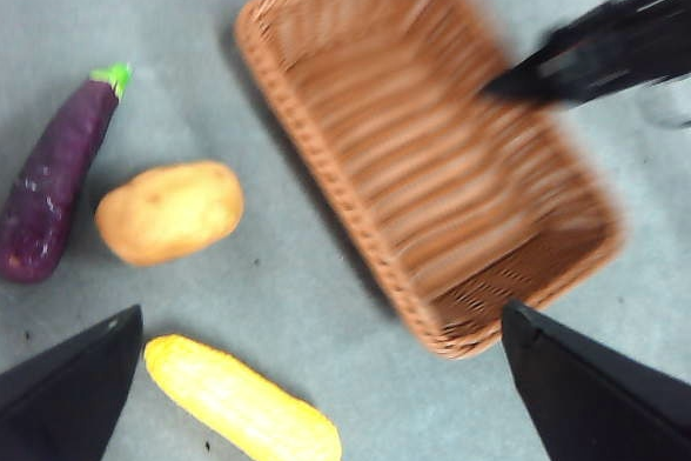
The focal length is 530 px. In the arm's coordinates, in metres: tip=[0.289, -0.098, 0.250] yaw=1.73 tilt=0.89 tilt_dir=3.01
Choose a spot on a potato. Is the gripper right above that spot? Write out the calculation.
Potato: at (175, 208)
Going straight down, the gripper lands at: (205, 417)
Offset right in the image ≈ -0.033 m
Offset up in the image ≈ 0.114 m
Image right, in the arm's axes = (cos(yaw), sin(yaw)) = (cos(1.73), sin(1.73)) = (-0.159, 0.987)
Image up, in the arm's axes = (-sin(yaw), cos(yaw)) = (-0.987, -0.159)
Move = offset right * image right + offset up * image up = -0.033 * (-0.159, 0.987) + 0.114 * (-0.987, -0.159) = (-0.107, -0.051) m
Target = tip + move = (0.289, -0.098) + (-0.107, -0.051) = (0.182, -0.149) m
Distance to move = sqrt((-0.107)^2 + (-0.051)^2) = 0.119 m
Lined up (within 0.02 m)? 0.119 >= 0.02, so no
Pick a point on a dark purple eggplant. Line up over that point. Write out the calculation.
Dark purple eggplant: at (34, 224)
Going straight down, the gripper lands at: (205, 417)
Offset right in the image ≈ -0.108 m
Offset up in the image ≈ 0.099 m
Image right, in the arm's axes = (cos(yaw), sin(yaw)) = (cos(1.73), sin(1.73)) = (-0.159, 0.987)
Image up, in the arm's axes = (-sin(yaw), cos(yaw)) = (-0.987, -0.159)
Move = offset right * image right + offset up * image up = -0.108 * (-0.159, 0.987) + 0.099 * (-0.987, -0.159) = (-0.081, -0.122) m
Target = tip + move = (0.289, -0.098) + (-0.081, -0.122) = (0.208, -0.220) m
Distance to move = sqrt((-0.081)^2 + (-0.122)^2) = 0.146 m
Lined up to begin with (within 0.02 m)? 0.146 >= 0.02, so no
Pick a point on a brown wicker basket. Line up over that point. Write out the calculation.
Brown wicker basket: at (470, 208)
Going straight down, the gripper lands at: (205, 417)
Offset right in the image ≈ 0.210 m
Offset up in the image ≈ 0.178 m
Image right, in the arm's axes = (cos(yaw), sin(yaw)) = (cos(1.73), sin(1.73)) = (-0.159, 0.987)
Image up, in the arm's axes = (-sin(yaw), cos(yaw)) = (-0.987, -0.159)
Move = offset right * image right + offset up * image up = 0.210 * (-0.159, 0.987) + 0.178 * (-0.987, -0.159) = (-0.209, 0.179) m
Target = tip + move = (0.289, -0.098) + (-0.209, 0.179) = (0.080, 0.081) m
Distance to move = sqrt((-0.209)^2 + 0.179^2) = 0.275 m
Lined up to begin with (within 0.02 m)? 0.275 >= 0.02, so no
